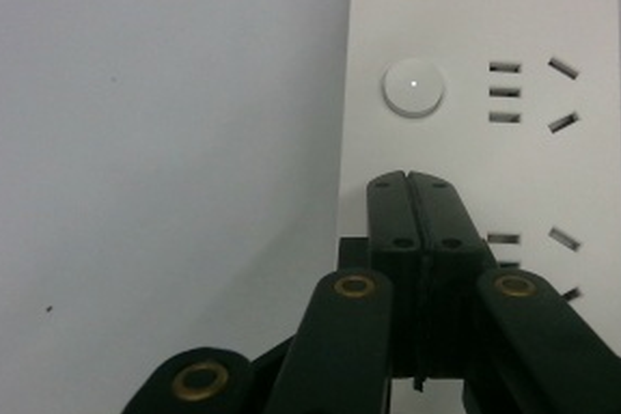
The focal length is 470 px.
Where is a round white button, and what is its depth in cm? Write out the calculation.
Position in the image: (412, 87)
Endpoints: (382, 88), (443, 88)
Apparent size = 443 − 382 = 61 px
True size ≈ 1.5 cm
Distance = focal length × true size ÷ apparent size = 470 × 1.5 ÷ 61 = 11.6 cm
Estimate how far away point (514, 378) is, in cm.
6.3
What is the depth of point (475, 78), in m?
0.115
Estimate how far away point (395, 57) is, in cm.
11.6
